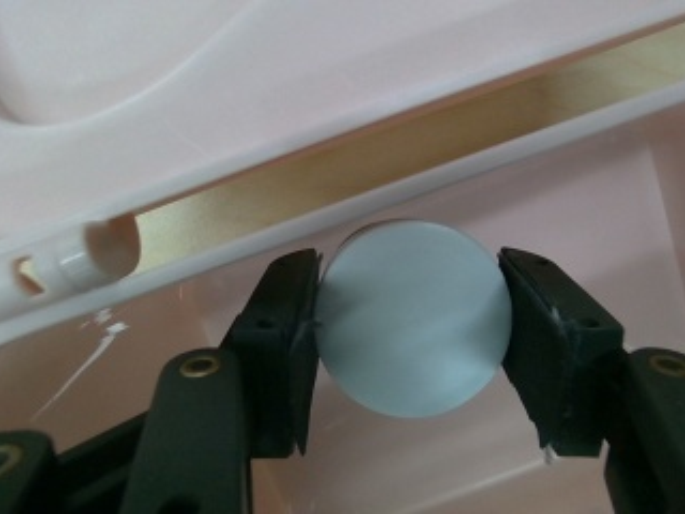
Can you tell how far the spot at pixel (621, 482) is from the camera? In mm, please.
67

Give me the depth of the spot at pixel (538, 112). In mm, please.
187

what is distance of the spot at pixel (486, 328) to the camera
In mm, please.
92

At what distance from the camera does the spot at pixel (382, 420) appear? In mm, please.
207

